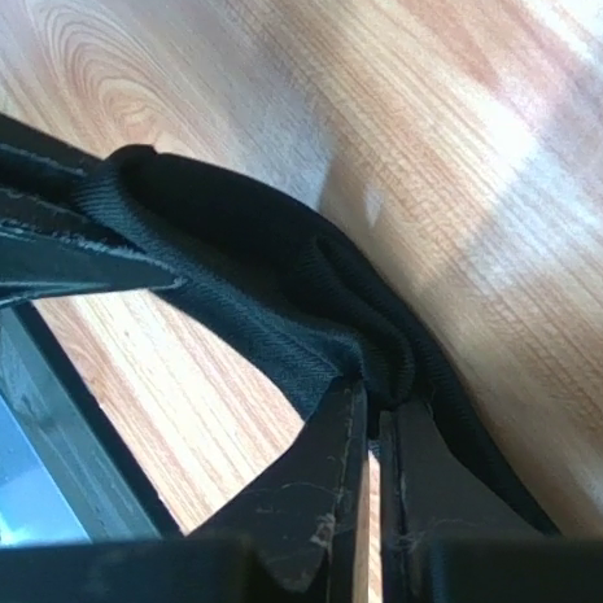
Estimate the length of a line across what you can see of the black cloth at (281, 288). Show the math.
Real span ≈ 9.1 cm
Opposite edges: (116, 152), (535, 499)
Span in the image = √((535 - 116)² + (499 - 152)²) = 544 px
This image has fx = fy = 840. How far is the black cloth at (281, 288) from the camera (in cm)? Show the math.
Distance from the camera = focal length · real span / span in the image = 840 · 9.1 / 544 = 14.1 cm
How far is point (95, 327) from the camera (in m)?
0.298
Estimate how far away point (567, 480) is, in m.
0.131
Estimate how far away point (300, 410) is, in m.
0.159
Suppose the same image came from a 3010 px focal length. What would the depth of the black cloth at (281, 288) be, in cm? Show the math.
Distance from the camera = focal length · real span / span in the image = 3010 · 9.1 / 544 = 50.4 cm
